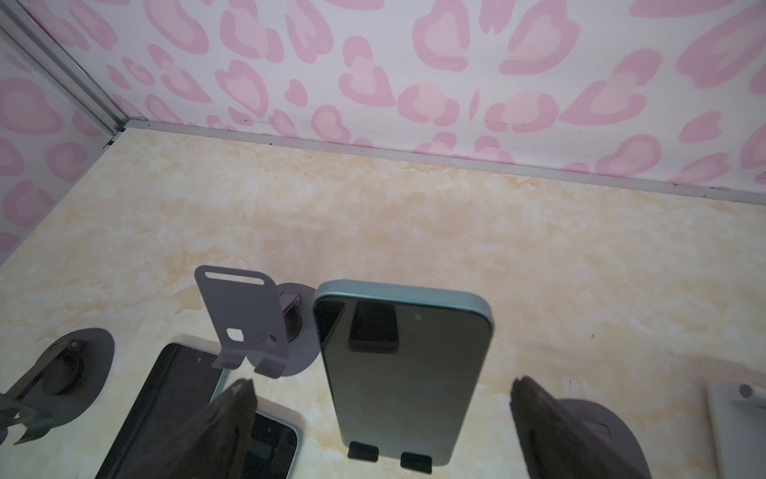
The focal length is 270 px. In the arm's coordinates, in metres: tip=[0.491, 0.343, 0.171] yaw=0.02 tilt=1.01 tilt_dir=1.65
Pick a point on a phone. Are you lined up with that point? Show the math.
Phone: pixel (402, 373)
Going straight down, the gripper lands at: (386, 398)
Offset right in the picture ≈ 0.008 m
Offset up in the picture ≈ 0.009 m
Picture right, in the arm's axes = (cos(yaw), sin(yaw)) = (cos(0.02), sin(0.02)) = (1.000, 0.020)
Picture up, in the arm's axes = (-sin(yaw), cos(yaw)) = (-0.020, 1.000)
Move = offset right · picture right + offset up · picture up = 0.008 · (1.000, 0.020) + 0.009 · (-0.020, 1.000) = (0.008, 0.009) m
New position = tip + move = (0.491, 0.343) + (0.008, 0.009) = (0.499, 0.352) m
Length of the move = √(0.008² + 0.009²) = 0.012 m
Lined up (within 0.02 m)? 0.012 < 0.02, so yes
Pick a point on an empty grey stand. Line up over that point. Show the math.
Empty grey stand: pixel (242, 315)
Going straight down, the gripper lands at: (386, 398)
Offset right in the picture ≈ -0.106 m
Offset up in the picture ≈ 0.052 m
Picture right, in the arm's axes = (cos(yaw), sin(yaw)) = (cos(0.02), sin(0.02)) = (1.000, 0.020)
Picture up, in the arm's axes = (-sin(yaw), cos(yaw)) = (-0.020, 1.000)
Move = offset right · picture right + offset up · picture up = -0.106 · (1.000, 0.020) + 0.052 · (-0.020, 1.000) = (-0.107, 0.050) m
New position = tip + move = (0.491, 0.343) + (-0.107, 0.050) = (0.384, 0.393) m
Length of the move = √((-0.107)² + 0.050²) = 0.118 m
Lined up before the move (within 0.02 m)? 0.118 ≥ 0.02, so no
